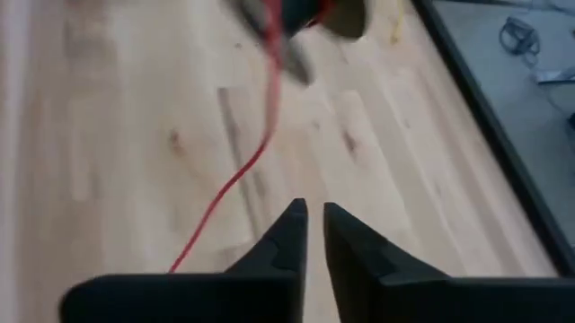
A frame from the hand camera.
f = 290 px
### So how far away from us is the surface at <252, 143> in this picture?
Depth: 30.1 cm.

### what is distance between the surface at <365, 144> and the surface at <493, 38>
About 232.9 cm apart.

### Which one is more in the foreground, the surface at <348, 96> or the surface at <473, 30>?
The surface at <348, 96>, by the look of it.

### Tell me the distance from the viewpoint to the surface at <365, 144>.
Close to 34.5 cm.

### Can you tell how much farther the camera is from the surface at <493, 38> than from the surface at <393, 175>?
It's 169.2 cm farther away.

